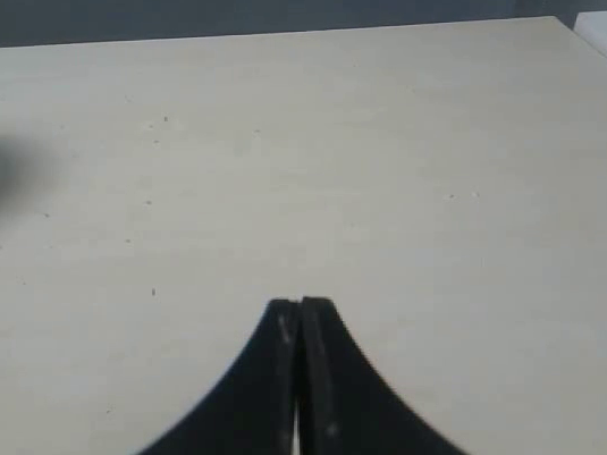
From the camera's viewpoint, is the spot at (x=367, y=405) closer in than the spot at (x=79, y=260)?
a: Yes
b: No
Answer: a
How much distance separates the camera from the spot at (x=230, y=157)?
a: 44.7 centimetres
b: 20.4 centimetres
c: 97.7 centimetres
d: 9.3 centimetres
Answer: a
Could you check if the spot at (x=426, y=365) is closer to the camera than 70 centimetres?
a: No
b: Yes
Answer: b
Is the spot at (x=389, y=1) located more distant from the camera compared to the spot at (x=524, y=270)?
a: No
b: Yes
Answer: b
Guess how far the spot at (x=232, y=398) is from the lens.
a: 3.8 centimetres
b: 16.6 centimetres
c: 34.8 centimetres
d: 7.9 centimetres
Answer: d
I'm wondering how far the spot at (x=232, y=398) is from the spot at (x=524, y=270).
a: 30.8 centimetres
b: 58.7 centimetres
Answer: a
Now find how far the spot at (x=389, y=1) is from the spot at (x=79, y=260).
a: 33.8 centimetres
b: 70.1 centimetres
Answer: b
